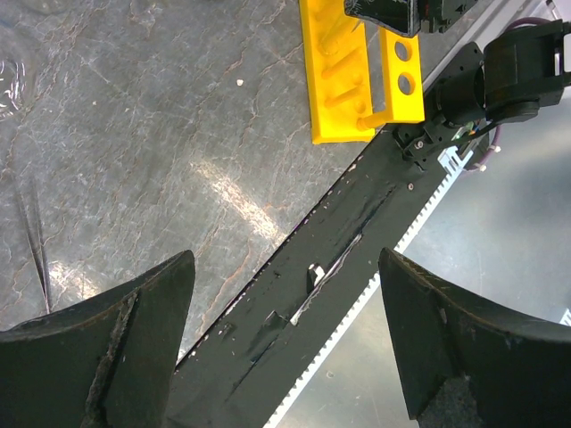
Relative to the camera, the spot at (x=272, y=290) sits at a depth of 14.6 in.
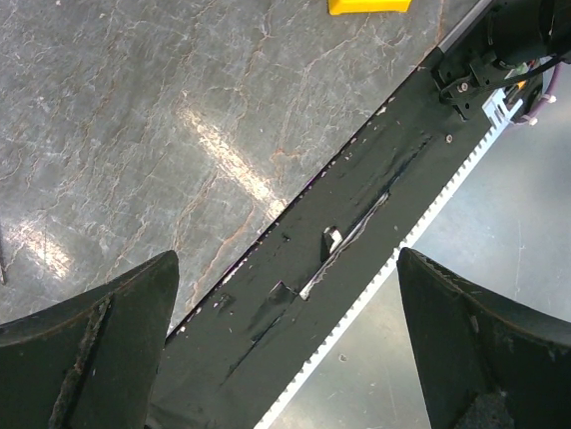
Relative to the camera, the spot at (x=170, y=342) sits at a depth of 12.2 in.
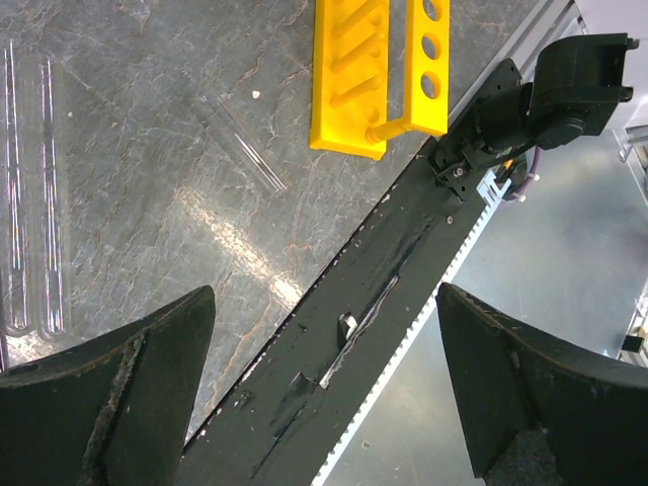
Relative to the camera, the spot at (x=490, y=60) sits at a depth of 19.2 in.
